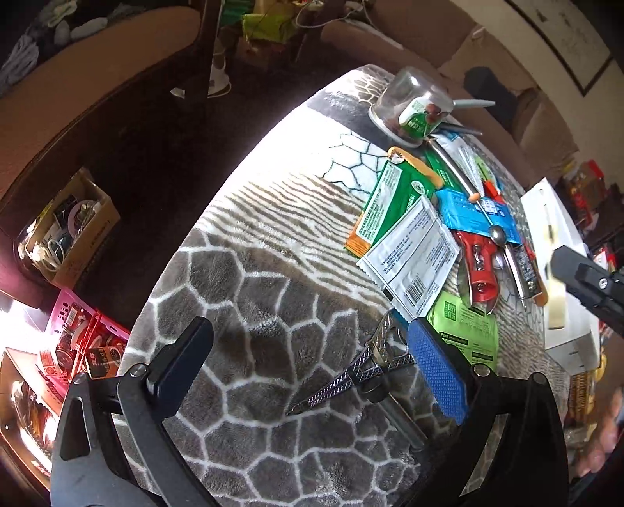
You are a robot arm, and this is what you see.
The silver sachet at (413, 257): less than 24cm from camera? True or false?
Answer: True.
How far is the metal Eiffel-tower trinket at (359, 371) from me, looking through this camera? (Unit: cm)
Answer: 13cm.
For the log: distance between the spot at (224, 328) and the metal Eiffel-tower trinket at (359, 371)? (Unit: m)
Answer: 0.08m.
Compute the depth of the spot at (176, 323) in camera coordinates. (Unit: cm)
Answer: 11cm.
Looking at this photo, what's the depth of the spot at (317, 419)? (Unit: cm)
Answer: 11cm.
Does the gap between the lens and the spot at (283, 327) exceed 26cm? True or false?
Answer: False.
